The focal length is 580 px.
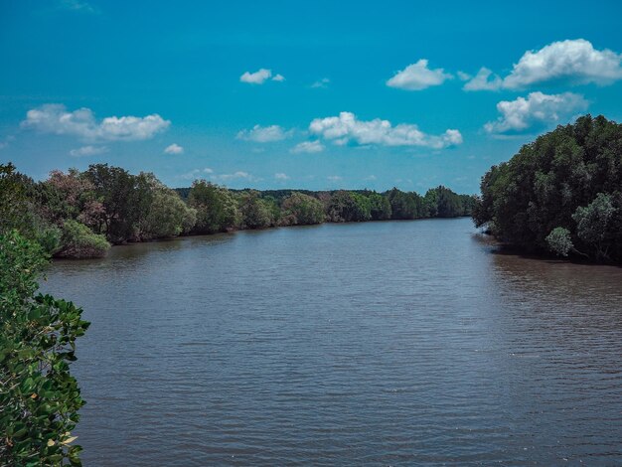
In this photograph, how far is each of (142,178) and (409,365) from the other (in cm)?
6063

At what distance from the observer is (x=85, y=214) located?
59750 mm

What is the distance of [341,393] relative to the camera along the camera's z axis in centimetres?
1327

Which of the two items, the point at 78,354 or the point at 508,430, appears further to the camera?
the point at 78,354

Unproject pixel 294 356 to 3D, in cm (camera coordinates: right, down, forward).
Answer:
(-47, 352, 1670)

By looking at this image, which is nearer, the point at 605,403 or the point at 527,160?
the point at 605,403

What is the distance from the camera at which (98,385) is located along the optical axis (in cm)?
1435

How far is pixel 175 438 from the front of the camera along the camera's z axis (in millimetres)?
10961

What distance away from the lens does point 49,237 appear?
10.4m

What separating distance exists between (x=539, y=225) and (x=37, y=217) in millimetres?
36777

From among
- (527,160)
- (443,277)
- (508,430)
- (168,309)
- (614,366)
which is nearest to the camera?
(508,430)

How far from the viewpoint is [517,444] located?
34.2ft

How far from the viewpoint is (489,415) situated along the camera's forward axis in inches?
465

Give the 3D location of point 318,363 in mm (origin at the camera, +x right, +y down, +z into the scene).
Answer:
(203, 3538, 15906)

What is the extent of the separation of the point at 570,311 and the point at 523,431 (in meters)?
13.9

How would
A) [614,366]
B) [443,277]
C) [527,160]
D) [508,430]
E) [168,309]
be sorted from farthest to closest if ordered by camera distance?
[527,160], [443,277], [168,309], [614,366], [508,430]

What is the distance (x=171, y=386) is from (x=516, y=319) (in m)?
13.4

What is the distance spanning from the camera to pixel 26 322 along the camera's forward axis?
641 centimetres

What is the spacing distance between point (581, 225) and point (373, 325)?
2389 cm

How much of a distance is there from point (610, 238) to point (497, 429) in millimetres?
32836

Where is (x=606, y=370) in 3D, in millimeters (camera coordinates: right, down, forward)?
(7566, 3497, 14922)

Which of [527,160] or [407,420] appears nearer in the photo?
[407,420]

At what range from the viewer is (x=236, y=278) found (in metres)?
35.8
